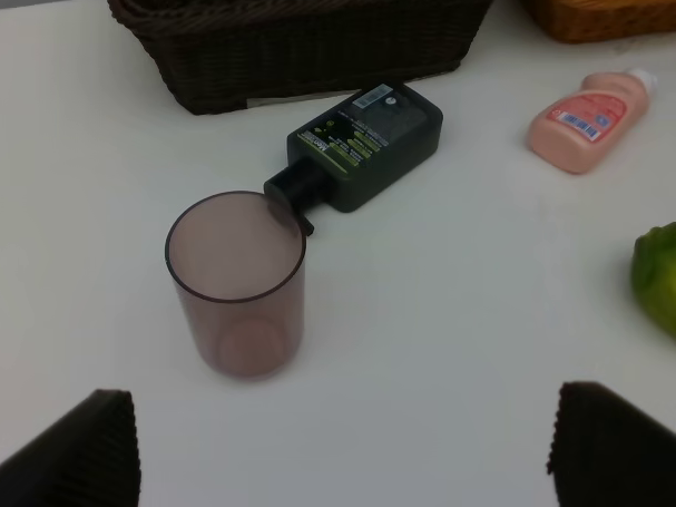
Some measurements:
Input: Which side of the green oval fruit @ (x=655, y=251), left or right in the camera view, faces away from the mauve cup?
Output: right
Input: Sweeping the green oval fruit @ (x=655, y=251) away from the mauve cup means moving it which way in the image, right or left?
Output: right
